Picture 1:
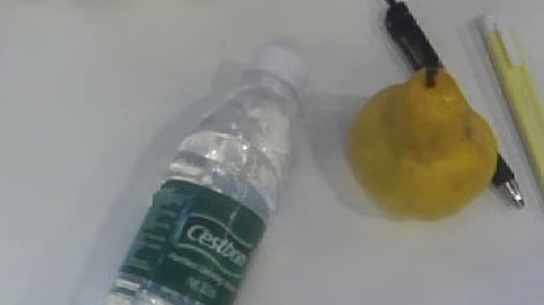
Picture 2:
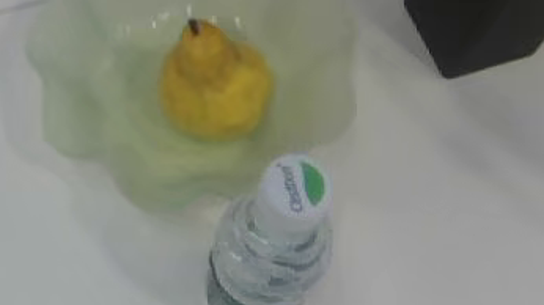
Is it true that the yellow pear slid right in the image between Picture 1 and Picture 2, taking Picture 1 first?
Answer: no
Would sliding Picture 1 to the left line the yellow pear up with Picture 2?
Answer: yes
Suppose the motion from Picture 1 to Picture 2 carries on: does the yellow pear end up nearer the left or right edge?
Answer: left
